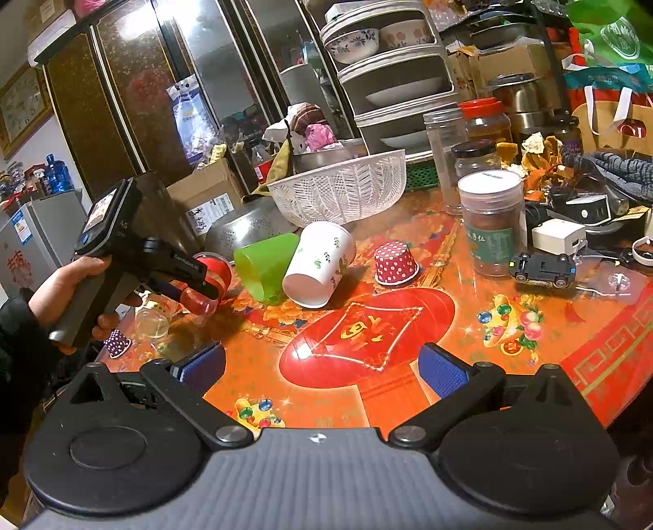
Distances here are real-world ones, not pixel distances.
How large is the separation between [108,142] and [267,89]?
2.386 ft

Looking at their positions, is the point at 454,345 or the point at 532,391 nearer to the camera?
the point at 532,391

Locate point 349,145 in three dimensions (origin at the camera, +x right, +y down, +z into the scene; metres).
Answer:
(0.068, -0.313, 0.704)

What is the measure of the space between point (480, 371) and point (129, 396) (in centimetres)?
11.1

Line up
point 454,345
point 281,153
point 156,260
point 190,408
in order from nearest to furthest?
point 190,408 < point 454,345 < point 156,260 < point 281,153

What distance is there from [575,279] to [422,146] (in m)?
0.432

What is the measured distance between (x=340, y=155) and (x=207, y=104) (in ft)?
2.288

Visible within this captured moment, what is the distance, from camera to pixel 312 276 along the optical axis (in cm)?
29.4

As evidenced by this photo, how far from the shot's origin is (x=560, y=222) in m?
0.239

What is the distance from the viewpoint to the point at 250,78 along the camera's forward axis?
103.7 centimetres

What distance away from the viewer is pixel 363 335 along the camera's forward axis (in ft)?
0.875

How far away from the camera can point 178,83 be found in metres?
0.967

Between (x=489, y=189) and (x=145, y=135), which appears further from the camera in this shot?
(x=145, y=135)

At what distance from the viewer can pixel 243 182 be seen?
0.768 m

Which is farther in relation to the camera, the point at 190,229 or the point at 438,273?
the point at 190,229

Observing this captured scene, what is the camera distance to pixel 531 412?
5.3 cm

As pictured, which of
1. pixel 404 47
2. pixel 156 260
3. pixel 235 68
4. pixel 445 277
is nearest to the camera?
pixel 156 260

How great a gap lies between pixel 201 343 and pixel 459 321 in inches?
11.69

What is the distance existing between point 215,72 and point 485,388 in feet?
4.398

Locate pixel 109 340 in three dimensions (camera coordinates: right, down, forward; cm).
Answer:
(-34.6, 11.2, 40.0)

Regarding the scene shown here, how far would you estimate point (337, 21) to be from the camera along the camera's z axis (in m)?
0.403

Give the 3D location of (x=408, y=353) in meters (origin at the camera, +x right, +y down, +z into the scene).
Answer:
(0.068, 0.064, 0.227)

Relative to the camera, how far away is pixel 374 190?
0.412m
